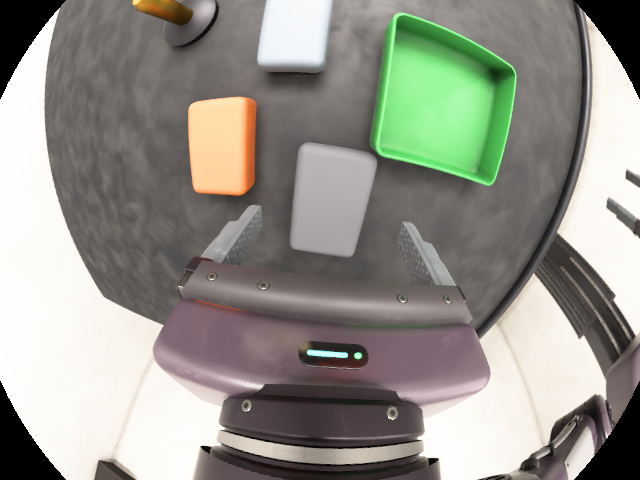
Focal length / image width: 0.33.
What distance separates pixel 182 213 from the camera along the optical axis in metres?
0.229

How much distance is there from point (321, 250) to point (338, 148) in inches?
4.02

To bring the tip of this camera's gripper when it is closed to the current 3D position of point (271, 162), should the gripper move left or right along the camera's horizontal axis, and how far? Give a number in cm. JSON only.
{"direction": "left", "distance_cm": 5.7}

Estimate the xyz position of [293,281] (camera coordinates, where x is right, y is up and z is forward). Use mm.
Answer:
(-10, -15, 75)

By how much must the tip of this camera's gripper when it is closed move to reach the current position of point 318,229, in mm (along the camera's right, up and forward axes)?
(-10, -3, 39)

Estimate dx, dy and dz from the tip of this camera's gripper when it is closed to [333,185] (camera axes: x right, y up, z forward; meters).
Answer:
(0.003, 0.034, 0.015)

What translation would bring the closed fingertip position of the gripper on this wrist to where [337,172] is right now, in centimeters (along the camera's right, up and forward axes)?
(0.6, 4.4, 0.8)

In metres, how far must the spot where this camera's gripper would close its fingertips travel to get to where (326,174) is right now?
0.044

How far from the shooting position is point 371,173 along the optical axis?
17.1cm

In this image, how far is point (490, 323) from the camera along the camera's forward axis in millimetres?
308

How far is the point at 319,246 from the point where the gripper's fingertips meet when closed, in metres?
0.054

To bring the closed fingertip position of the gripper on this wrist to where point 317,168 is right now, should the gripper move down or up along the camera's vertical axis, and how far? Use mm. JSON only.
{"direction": "up", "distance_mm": 47}

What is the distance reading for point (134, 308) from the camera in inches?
15.33

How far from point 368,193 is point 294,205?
2.70 inches

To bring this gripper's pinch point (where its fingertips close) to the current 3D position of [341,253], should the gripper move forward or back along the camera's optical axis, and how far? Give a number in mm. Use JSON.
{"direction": "forward", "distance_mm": 54}

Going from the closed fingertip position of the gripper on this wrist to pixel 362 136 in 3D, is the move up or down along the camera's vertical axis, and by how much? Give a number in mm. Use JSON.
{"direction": "up", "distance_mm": 83}

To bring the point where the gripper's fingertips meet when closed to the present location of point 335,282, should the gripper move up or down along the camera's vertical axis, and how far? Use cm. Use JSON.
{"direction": "down", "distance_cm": 2.8}

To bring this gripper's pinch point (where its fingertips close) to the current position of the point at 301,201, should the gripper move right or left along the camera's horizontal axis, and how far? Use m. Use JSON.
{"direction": "left", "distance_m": 0.026}

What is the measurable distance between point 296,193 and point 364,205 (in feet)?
0.205

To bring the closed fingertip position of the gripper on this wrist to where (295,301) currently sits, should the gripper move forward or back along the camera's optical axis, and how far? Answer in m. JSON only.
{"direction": "back", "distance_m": 0.096}
